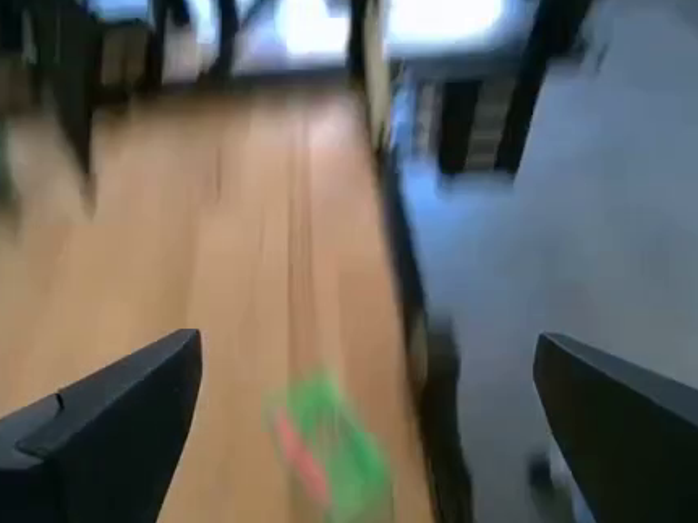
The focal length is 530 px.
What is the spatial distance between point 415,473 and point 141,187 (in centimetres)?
44.9

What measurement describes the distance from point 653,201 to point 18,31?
6.238 feet

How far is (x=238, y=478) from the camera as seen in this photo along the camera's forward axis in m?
0.386

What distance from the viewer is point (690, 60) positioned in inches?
91.91

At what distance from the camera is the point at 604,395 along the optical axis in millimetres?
86

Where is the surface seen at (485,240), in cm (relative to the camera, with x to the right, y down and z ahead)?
(42.2, -6.6, 167.2)

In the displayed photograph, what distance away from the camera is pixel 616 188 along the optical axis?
1810 mm

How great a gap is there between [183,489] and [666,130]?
7.171 ft

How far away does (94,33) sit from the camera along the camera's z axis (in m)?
0.258

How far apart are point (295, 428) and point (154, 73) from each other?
27.6 centimetres

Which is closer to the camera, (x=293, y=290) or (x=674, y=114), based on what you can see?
(x=293, y=290)

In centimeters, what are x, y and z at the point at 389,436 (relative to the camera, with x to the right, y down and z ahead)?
(3.0, 13.5, 40.7)

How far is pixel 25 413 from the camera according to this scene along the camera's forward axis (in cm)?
6.6

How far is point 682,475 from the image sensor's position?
2.79 inches

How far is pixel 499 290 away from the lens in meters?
1.536

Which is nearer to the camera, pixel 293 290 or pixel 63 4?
pixel 63 4

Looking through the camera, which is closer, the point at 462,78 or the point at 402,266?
the point at 402,266

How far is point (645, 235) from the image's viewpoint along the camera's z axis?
166.2 centimetres

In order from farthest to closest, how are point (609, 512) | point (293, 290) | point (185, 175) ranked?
point (185, 175)
point (293, 290)
point (609, 512)

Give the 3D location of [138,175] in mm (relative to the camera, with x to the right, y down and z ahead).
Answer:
(-261, -106, 631)

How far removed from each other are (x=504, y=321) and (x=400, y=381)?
3.600 feet

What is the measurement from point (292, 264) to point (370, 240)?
85mm

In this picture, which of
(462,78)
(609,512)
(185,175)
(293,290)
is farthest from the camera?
(462,78)
